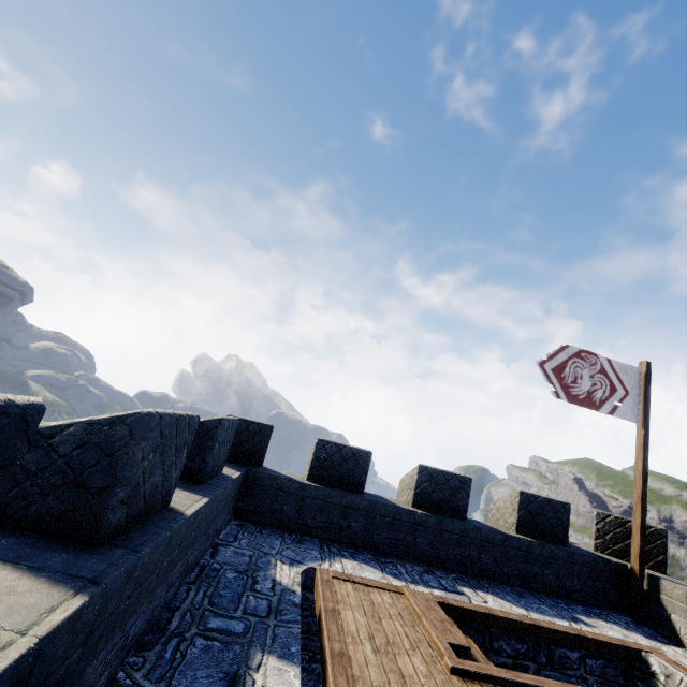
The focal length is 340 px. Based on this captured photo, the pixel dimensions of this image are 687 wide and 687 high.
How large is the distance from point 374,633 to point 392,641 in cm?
23

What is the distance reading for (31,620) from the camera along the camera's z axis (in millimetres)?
1599

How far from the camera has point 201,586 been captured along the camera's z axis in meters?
4.26

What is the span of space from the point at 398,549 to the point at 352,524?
3.70 feet

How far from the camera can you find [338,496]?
24.6 feet

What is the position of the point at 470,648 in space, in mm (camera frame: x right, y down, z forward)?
(1613, 3872, 4355)

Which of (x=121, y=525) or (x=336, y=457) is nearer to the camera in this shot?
(x=121, y=525)

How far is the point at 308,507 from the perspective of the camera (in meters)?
7.37

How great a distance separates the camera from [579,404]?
807cm

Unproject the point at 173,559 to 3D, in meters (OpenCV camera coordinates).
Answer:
(-1.66, 2.11, 3.35)

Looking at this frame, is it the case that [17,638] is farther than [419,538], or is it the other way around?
[419,538]

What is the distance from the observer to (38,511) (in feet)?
7.91

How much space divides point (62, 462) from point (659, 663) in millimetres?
8916

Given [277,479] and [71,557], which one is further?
[277,479]

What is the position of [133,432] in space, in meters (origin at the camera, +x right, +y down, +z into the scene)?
(-1.59, 0.67, 2.60)

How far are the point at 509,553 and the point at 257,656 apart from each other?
6.50 metres

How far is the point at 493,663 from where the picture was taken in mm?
5488

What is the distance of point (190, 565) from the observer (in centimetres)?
428

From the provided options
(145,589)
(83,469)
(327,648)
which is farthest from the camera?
(327,648)

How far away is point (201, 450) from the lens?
16.4 ft

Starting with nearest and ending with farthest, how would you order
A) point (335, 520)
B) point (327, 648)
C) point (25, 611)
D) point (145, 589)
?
point (25, 611) < point (145, 589) < point (327, 648) < point (335, 520)

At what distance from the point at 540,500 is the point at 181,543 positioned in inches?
321

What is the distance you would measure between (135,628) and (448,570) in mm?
6607
